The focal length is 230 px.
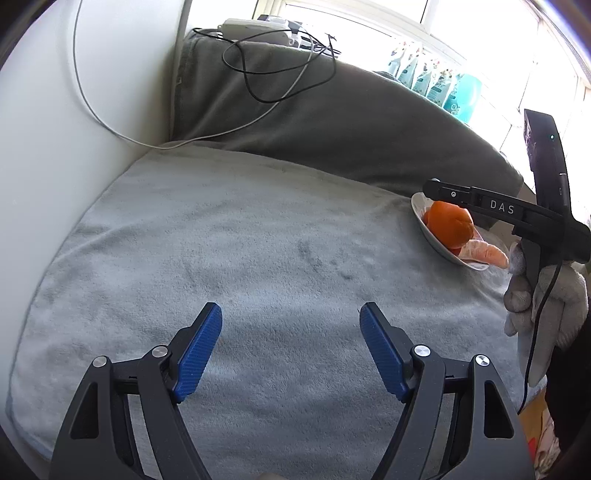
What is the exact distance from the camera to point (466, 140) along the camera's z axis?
0.320m

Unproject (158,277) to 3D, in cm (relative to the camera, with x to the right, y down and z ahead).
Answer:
(-11.3, 2.7, 16.8)

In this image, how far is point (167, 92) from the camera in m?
0.285

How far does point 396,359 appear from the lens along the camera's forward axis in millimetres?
68

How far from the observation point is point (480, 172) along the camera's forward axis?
1.177 ft

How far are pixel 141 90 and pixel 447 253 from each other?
0.498 meters

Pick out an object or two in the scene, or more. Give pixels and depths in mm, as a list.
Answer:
- grey blanket (240, 240): 221 mm

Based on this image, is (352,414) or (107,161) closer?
(352,414)

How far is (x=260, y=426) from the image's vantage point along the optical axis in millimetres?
110

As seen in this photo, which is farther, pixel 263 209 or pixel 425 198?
pixel 425 198

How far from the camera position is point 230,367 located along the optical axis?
0.446 feet

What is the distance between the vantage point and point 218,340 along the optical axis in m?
0.146

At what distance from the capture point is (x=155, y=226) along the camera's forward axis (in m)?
0.204

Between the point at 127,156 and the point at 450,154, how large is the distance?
57.1 cm

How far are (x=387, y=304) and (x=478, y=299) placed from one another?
0.186 m

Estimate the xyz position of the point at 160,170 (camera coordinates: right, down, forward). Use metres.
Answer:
(-0.184, -0.105, 0.268)

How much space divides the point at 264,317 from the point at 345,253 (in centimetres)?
12.1

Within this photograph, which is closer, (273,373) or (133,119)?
(273,373)
